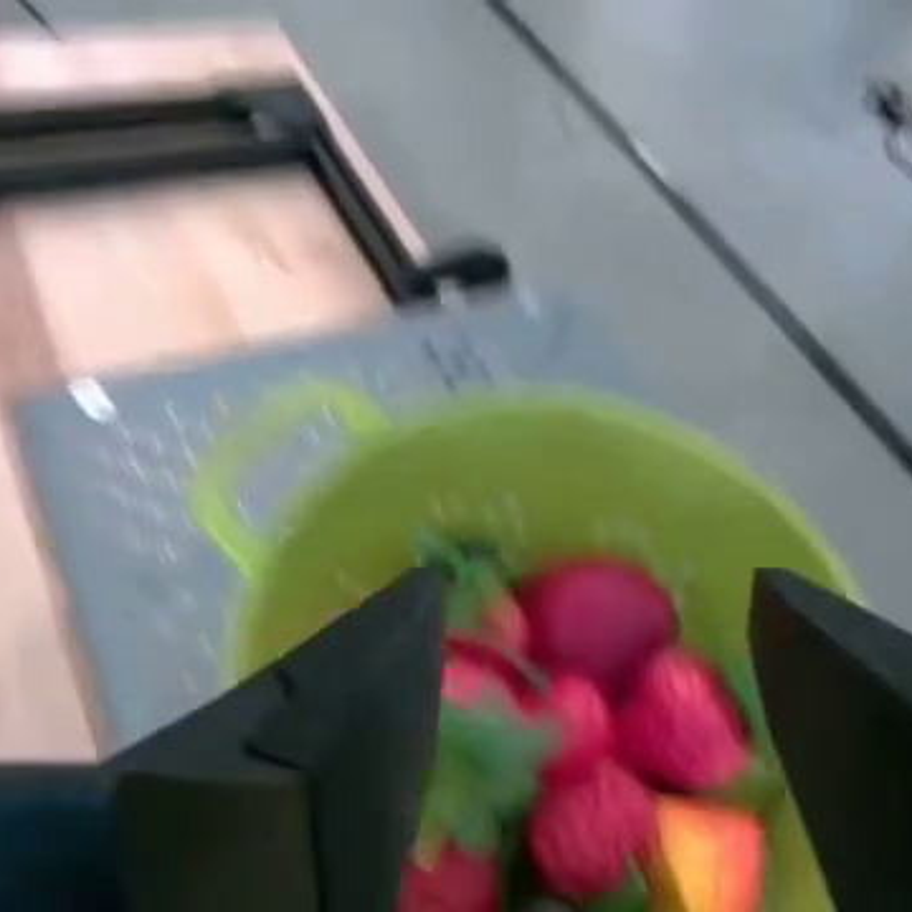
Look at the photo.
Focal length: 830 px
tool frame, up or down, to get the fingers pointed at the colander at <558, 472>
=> down
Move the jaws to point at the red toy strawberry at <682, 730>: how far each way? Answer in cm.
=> right by 2.6 centimeters, then down by 6.8 centimeters
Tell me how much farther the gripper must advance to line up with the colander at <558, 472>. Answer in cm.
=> 12.2 centimeters
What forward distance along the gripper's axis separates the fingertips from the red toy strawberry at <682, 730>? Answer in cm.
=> 5.8 centimeters
